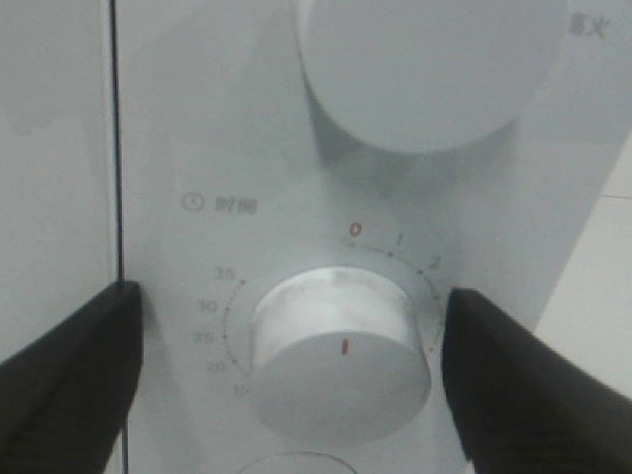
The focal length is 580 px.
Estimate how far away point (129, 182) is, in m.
0.106
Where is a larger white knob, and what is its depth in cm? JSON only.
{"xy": [432, 27], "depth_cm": 7.8}
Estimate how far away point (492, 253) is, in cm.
12.0
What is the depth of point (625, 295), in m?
0.333
